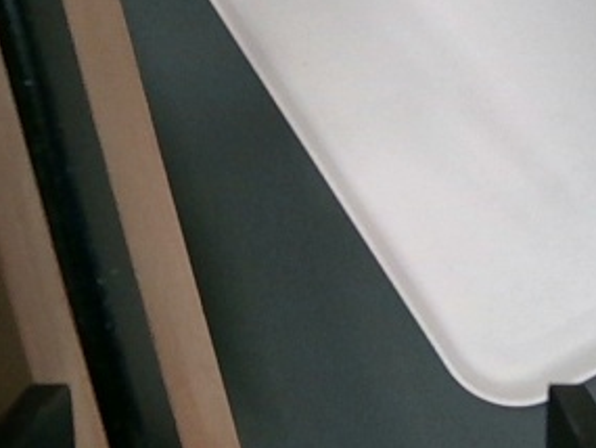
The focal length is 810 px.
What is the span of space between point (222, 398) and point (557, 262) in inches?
8.00

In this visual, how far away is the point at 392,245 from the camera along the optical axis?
15.60 inches

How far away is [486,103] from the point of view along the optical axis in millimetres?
368

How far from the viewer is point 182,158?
41.6 cm

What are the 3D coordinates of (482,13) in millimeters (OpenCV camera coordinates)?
(85, -97, 359)

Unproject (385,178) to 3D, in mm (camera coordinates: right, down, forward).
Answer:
(43, -22, 389)

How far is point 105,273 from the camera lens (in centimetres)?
13.7

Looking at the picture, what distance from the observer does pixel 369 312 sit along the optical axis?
409 mm

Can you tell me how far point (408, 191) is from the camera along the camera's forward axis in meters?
0.388

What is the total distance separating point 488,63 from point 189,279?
19.6 cm

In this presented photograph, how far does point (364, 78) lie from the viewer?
14.97 inches

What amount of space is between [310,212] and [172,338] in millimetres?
192

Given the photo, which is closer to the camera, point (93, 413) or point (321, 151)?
point (93, 413)

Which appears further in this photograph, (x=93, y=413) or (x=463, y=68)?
(x=463, y=68)

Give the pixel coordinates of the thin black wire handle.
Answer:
[72,245]

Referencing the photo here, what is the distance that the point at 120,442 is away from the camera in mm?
140

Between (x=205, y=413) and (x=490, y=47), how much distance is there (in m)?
0.221

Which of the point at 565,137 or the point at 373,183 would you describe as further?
the point at 373,183
